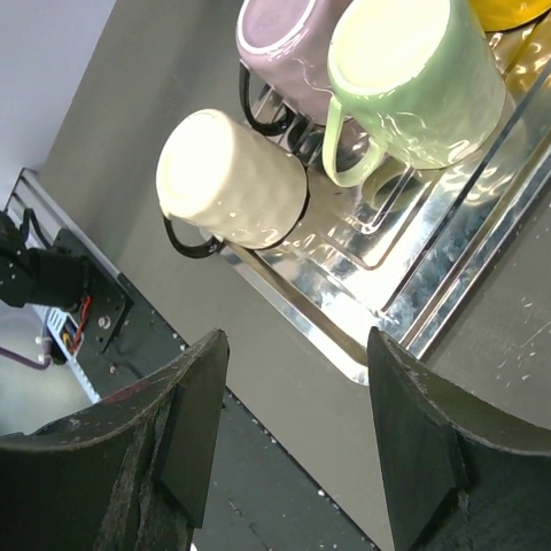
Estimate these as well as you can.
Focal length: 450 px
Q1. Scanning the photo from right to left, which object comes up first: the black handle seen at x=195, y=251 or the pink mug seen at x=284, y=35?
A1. the pink mug

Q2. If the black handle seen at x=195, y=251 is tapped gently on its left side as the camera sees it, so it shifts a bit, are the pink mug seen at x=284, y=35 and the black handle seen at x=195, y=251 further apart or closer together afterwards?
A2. closer together

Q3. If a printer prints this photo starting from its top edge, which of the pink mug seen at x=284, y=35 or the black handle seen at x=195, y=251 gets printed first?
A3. the pink mug

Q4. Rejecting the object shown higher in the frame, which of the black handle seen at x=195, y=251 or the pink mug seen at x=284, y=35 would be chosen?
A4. the black handle

